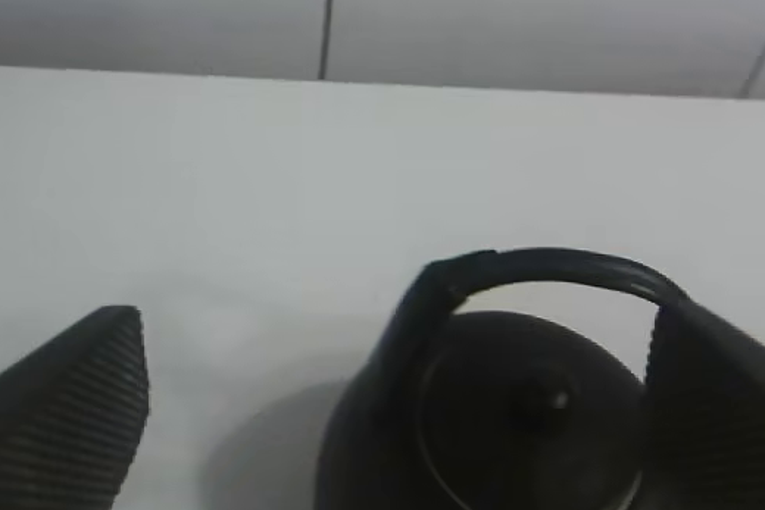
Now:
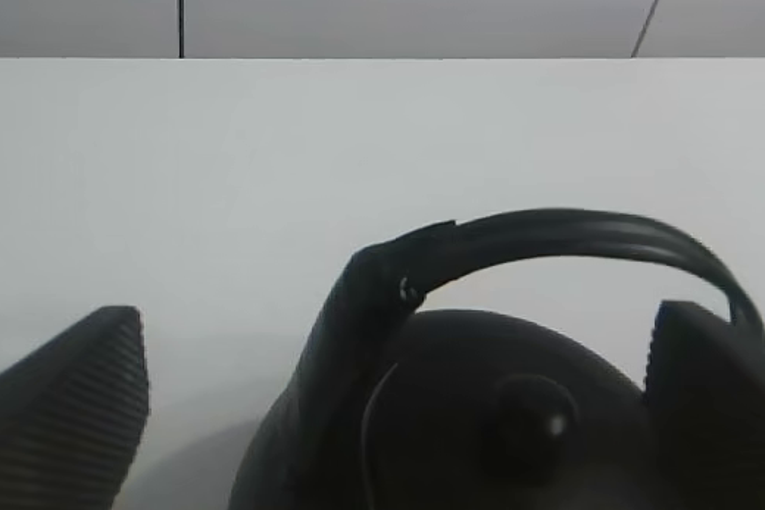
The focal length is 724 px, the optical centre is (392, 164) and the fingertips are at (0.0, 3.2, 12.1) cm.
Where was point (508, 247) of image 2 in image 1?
[530, 271]
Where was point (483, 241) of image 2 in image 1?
[513, 266]
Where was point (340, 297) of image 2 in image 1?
[411, 294]
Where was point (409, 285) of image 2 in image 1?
[457, 290]
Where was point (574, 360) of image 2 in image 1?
[581, 352]
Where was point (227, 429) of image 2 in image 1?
[323, 383]
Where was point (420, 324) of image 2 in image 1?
[462, 320]
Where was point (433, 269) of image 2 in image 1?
[475, 281]
